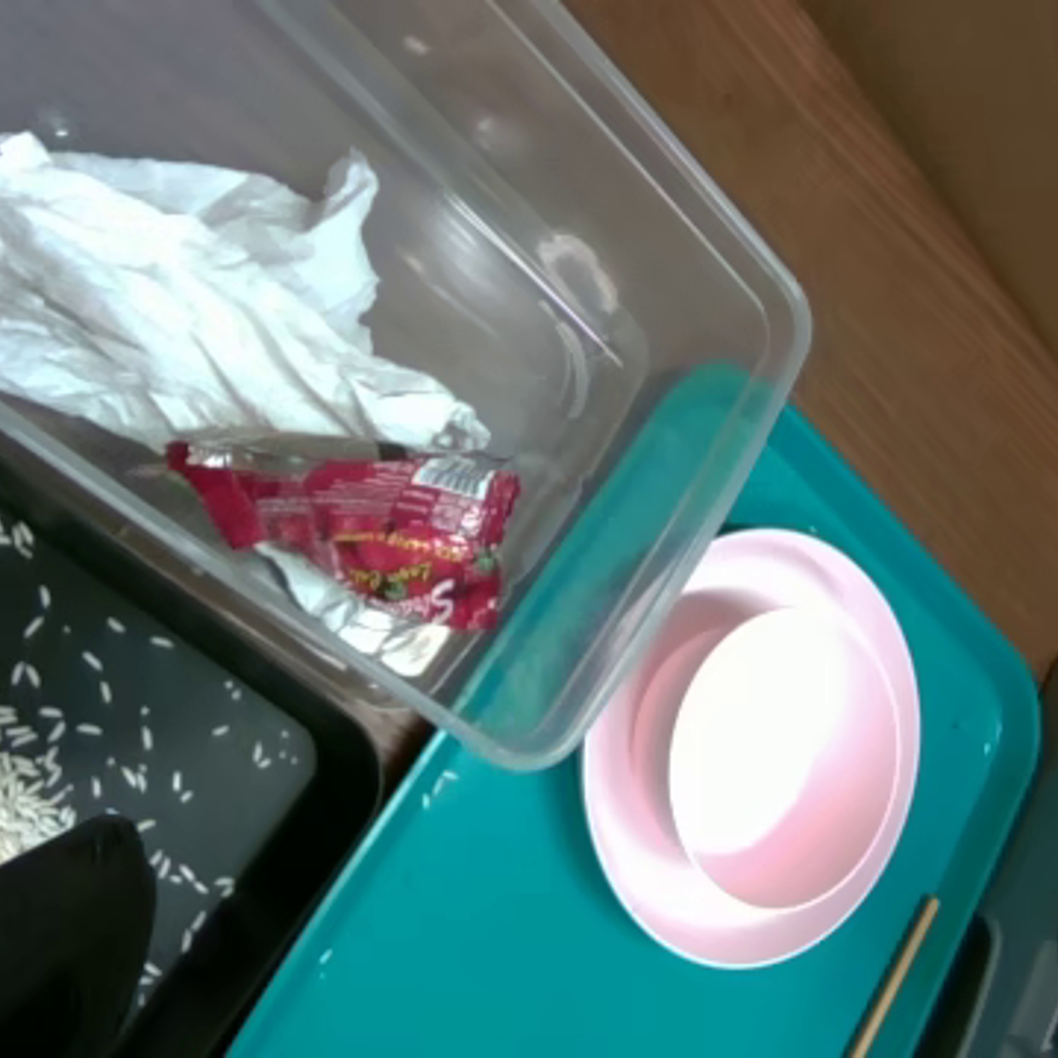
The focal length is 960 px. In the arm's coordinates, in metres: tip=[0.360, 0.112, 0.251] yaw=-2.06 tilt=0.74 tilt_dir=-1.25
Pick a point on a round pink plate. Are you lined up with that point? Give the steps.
Round pink plate: at (768, 571)
Spot straight below the gripper: (196, 667)
Error right in the image ≈ 0.233 m
Error up in the image ≈ 0.035 m
Image right, in the arm's axes = (cos(yaw), sin(yaw)) = (cos(-2.06), sin(-2.06)) = (-0.470, -0.883)
Image up, in the arm's axes = (-sin(yaw), cos(yaw)) = (0.883, -0.470)
Move = error right × image right + error up × image up = 0.233 × (-0.470, -0.883) + 0.035 × (0.883, -0.470) = (-0.079, -0.222) m
Target = tip + move = (0.360, 0.112) + (-0.079, -0.222) = (0.281, -0.110) m
Length of the move = √((-0.079)² + (-0.222)²) = 0.236 m
Lined up (within 0.02 m)? 0.236 ≥ 0.02, so no
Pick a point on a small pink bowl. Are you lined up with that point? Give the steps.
Small pink bowl: at (789, 736)
Spot straight below the gripper: (196, 667)
Error right in the image ≈ 0.253 m
Error up in the image ≈ -0.040 m
Image right, in the arm's axes = (cos(yaw), sin(yaw)) = (cos(-2.06), sin(-2.06)) = (-0.470, -0.883)
Image up, in the arm's axes = (-sin(yaw), cos(yaw)) = (0.883, -0.470)
Move = error right × image right + error up × image up = 0.253 × (-0.470, -0.883) + (-0.040) × (0.883, -0.470) = (-0.154, -0.205) m
Target = tip + move = (0.360, 0.112) + (-0.154, -0.205) = (0.206, -0.093) m
Length of the move = √((-0.154)² + (-0.205)²) = 0.256 m
Lined up (within 0.02 m)? 0.256 ≥ 0.02, so no
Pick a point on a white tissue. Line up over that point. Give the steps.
White tissue: at (168, 283)
Spot straight below the gripper: (196, 667)
Error right in the image ≈ -0.018 m
Error up in the image ≈ 0.113 m
Image right, in the arm's axes = (cos(yaw), sin(yaw)) = (cos(-2.06), sin(-2.06)) = (-0.470, -0.883)
Image up, in the arm's axes = (-sin(yaw), cos(yaw)) = (0.883, -0.470)
Move = error right × image right + error up × image up = -0.018 × (-0.470, -0.883) + 0.113 × (0.883, -0.470) = (0.108, -0.037) m
Target = tip + move = (0.360, 0.112) + (0.108, -0.037) = (0.468, 0.075) m
Length of the move = √(0.108² + (-0.037)²) = 0.114 m
Lined up already (within 0.02 m)? 0.114 ≥ 0.02, so no
